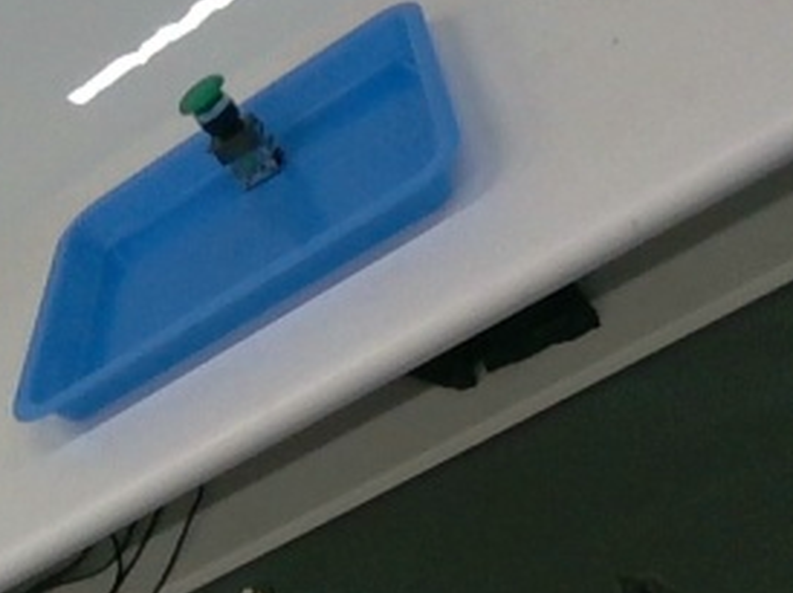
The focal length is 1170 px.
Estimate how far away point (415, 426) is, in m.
0.81
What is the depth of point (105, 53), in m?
1.03
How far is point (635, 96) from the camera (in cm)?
61.2
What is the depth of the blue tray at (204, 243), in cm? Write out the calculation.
Physical size ≈ 32.0 cm
Endpoints: (26, 358), (445, 90)
Size in the image = sqrt((445 - 26)^2 + (358 - 90)^2) = 497 px
Distance from the camera = focal length * physical size / size in the image = 1170 * 32.0 / 497 = 75.3 cm
